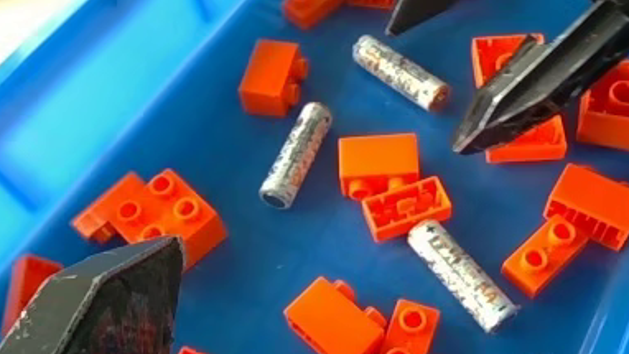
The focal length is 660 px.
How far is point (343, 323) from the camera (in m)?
0.216
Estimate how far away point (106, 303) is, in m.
0.072
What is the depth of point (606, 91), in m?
0.253
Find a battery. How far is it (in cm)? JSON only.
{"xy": [381, 60], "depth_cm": 27.9}
